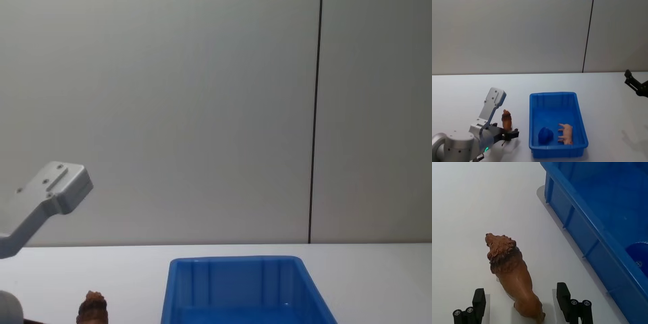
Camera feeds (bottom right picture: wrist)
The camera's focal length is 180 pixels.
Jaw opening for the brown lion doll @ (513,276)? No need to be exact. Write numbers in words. One inch.
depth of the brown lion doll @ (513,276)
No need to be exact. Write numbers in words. Six inches.
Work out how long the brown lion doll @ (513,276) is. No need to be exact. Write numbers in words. Three inches.
